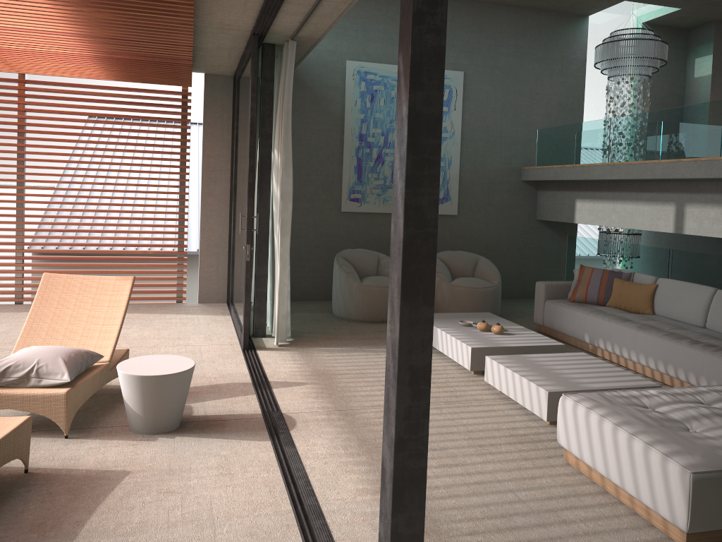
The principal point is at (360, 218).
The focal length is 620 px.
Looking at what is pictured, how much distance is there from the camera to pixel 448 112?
887 centimetres

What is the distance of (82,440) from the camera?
3.69 metres

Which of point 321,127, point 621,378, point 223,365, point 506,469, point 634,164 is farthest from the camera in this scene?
point 321,127

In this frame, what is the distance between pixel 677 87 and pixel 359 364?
7.52 meters

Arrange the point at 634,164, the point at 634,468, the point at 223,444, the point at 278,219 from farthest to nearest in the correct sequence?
the point at 634,164 > the point at 278,219 > the point at 223,444 > the point at 634,468

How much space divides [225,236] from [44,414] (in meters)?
4.57

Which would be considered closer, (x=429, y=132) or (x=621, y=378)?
(x=429, y=132)

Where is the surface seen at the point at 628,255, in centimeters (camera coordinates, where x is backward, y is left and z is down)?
(-814, -349, 48)

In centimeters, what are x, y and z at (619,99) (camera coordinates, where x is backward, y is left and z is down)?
(-903, -374, -172)

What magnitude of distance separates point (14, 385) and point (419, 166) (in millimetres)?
3100

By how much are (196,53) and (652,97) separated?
7060 millimetres

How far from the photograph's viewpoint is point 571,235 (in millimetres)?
9545

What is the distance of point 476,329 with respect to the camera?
19.5ft

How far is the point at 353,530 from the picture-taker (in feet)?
9.17

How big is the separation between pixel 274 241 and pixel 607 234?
18.0ft

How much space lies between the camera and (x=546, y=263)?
9.45m

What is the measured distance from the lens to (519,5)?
9.07 metres

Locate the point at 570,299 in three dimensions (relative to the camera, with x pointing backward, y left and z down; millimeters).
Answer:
(-6772, -2280, 879)

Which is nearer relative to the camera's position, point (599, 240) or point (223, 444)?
point (223, 444)

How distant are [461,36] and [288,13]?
14.4 ft

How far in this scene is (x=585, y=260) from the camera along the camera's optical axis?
9016mm

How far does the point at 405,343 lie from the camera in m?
2.04

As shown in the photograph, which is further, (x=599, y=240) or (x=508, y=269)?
(x=508, y=269)
